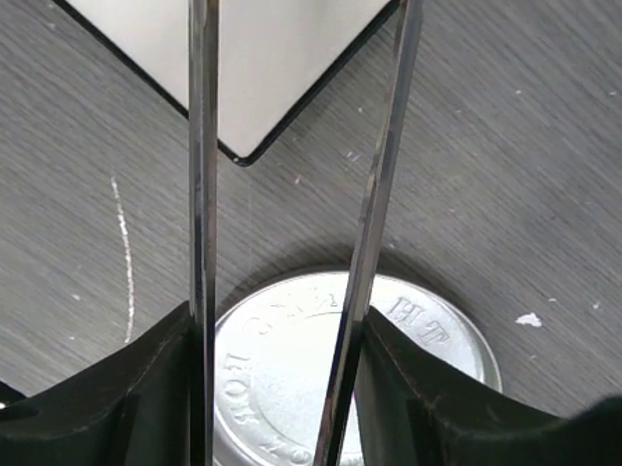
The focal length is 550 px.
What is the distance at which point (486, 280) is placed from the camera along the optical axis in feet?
0.75

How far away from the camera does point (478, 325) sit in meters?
0.24

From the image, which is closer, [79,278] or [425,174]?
[425,174]

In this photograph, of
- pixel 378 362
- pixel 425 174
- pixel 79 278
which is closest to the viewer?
pixel 378 362

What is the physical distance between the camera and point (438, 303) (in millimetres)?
229

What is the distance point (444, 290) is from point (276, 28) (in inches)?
4.94

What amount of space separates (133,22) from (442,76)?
4.20 inches

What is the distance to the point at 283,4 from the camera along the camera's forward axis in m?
0.17

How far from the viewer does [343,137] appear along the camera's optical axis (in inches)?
8.13

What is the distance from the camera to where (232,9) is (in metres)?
0.17

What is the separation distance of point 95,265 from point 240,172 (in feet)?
0.26

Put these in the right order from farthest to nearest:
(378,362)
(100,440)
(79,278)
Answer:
(79,278), (378,362), (100,440)

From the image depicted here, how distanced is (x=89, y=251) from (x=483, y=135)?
0.544 feet

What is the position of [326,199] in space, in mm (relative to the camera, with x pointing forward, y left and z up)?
(217, -6, 13)

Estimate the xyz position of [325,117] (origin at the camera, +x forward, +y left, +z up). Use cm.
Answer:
(20.4, -0.5, 4.3)

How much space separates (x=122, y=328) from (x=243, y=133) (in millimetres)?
117

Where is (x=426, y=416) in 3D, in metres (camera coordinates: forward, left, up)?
(0.071, -0.015, -0.024)

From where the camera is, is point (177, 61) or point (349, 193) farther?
point (349, 193)

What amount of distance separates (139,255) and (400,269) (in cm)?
11.0

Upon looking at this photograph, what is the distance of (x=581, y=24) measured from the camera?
0.622ft

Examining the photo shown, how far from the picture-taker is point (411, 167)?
0.21 meters

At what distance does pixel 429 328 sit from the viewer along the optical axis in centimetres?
23.5

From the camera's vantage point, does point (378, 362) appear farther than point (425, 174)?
No
